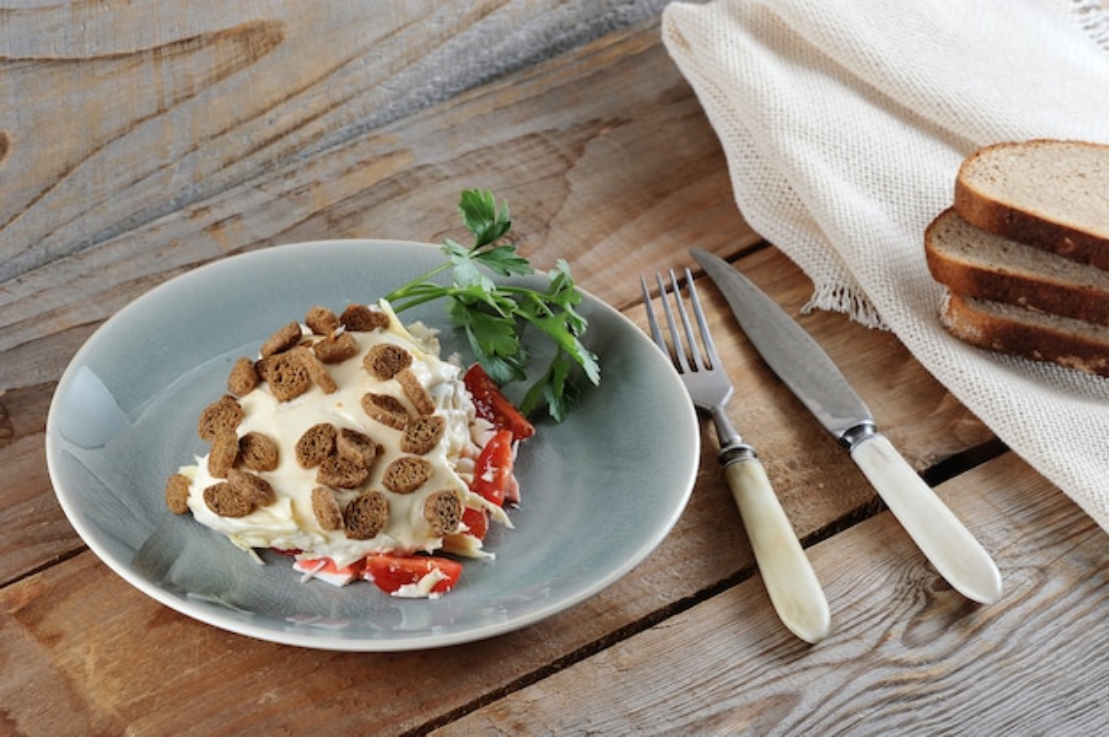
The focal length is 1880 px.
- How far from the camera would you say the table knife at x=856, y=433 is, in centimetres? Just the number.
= 80.9
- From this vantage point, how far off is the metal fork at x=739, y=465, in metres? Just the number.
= 0.782
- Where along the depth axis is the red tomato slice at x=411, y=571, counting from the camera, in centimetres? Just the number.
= 71.4
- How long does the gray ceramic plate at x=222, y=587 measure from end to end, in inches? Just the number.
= 10.3
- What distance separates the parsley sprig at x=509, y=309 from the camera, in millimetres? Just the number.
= 822
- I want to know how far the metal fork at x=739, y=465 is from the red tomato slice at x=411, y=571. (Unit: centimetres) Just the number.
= 15.2
